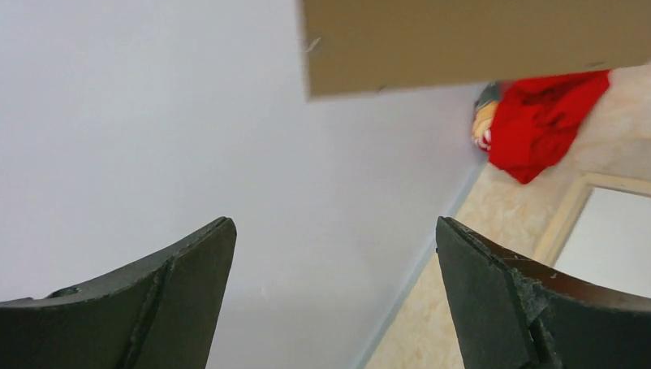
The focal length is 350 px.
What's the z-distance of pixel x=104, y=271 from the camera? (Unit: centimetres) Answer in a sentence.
The distance between the lens and pixel x=104, y=271 is 51.3 centimetres.

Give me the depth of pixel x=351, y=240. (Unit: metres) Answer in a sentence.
Pixel x=351, y=240 appears at a camera distance of 0.649 metres.

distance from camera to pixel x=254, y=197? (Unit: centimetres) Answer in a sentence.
Measured from the camera, pixel x=254, y=197 is 57.1 centimetres away.

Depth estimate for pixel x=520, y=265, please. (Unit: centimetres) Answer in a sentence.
Seen from the camera, pixel x=520, y=265 lies at a depth of 9.2 centimetres.

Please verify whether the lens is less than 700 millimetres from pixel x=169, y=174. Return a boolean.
true

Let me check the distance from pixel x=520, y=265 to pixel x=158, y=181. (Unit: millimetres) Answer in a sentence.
The distance of pixel x=520, y=265 from pixel x=158, y=181 is about 518 millimetres.

